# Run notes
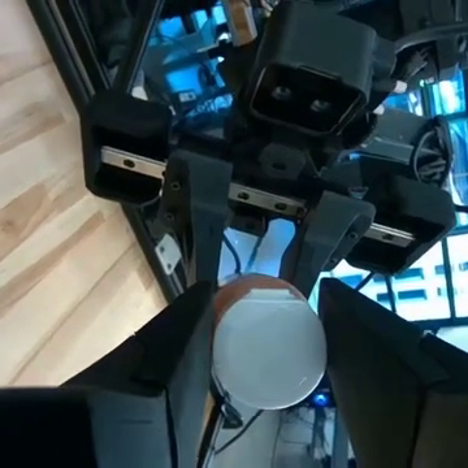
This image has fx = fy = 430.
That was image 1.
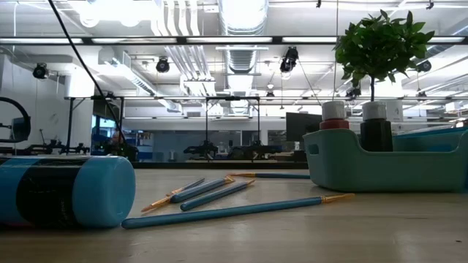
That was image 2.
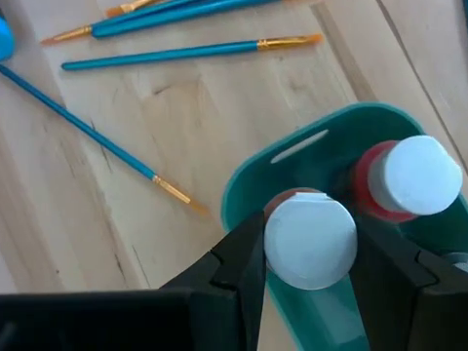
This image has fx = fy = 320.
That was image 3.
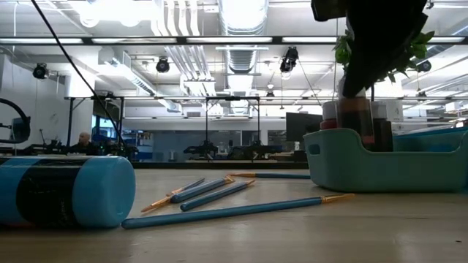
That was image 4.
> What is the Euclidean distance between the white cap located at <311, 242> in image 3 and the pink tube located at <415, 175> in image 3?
42 mm
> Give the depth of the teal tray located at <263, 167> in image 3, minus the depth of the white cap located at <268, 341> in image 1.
67 mm
